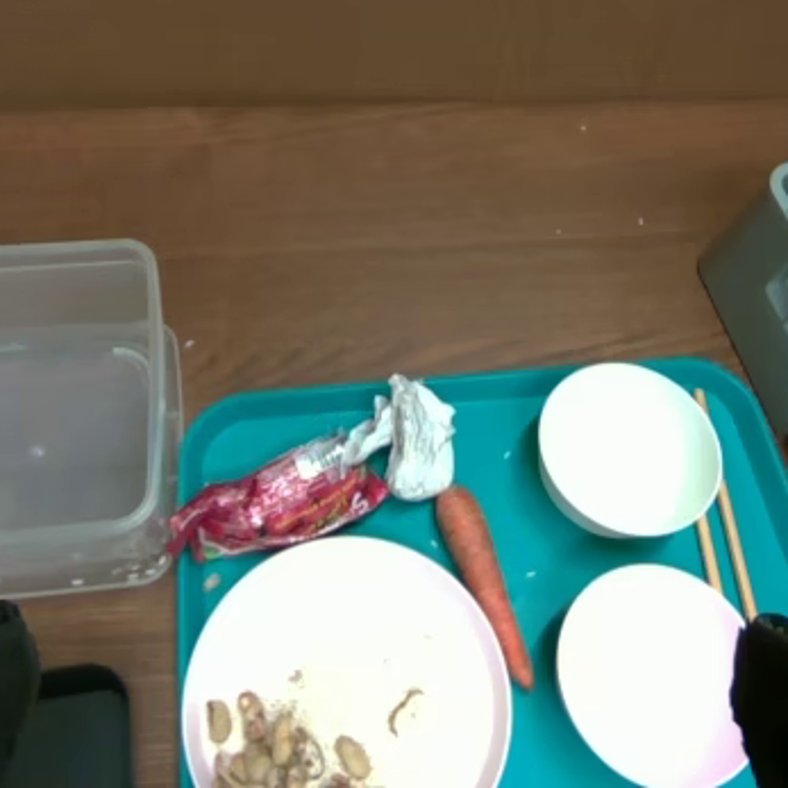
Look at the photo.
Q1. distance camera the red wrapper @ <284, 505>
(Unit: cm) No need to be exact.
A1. 47 cm.

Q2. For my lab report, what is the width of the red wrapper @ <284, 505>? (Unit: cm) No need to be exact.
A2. 5 cm.

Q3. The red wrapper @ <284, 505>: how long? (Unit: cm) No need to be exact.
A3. 13 cm.

